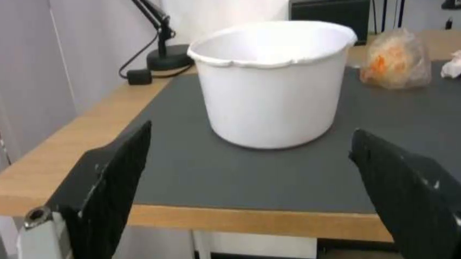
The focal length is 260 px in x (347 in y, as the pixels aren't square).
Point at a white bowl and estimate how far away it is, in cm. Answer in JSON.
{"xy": [271, 75], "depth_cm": 27.9}
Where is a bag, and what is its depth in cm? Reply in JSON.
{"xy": [397, 60], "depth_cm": 42.2}
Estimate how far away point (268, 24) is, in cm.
46.1
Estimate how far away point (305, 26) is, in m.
0.434
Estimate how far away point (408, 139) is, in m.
0.316
